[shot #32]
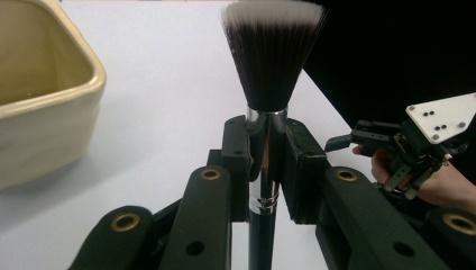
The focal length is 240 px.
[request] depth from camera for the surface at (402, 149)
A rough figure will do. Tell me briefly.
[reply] 32 cm or so.
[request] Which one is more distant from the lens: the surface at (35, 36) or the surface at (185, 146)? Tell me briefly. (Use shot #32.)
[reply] The surface at (185, 146) sits farther back.
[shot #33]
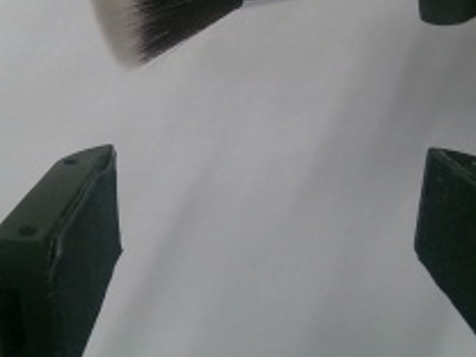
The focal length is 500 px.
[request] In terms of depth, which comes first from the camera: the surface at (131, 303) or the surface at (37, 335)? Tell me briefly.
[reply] The surface at (37, 335), it seems.
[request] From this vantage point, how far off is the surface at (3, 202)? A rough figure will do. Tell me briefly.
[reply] Approximately 18 cm.
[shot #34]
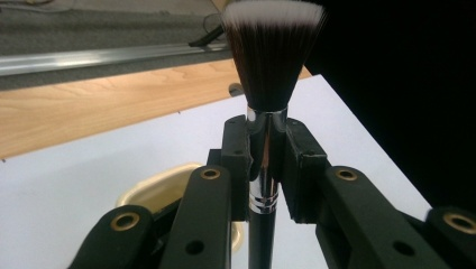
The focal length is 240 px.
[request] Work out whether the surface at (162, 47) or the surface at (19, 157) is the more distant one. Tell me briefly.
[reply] It would be the surface at (162, 47).
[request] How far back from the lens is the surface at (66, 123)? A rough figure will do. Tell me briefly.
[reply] The depth is 31 cm.
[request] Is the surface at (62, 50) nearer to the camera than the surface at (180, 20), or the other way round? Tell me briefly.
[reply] Looks like the surface at (62, 50).
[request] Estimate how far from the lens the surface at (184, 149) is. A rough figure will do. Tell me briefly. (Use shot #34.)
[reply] It's roughly 34 cm from the lens.
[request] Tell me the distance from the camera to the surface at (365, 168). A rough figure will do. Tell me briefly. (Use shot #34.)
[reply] It's 49 cm away.
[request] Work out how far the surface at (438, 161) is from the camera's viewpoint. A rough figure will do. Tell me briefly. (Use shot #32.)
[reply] It's 30 cm away.
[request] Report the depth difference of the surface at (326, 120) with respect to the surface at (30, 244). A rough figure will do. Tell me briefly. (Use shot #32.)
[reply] 32 cm farther.
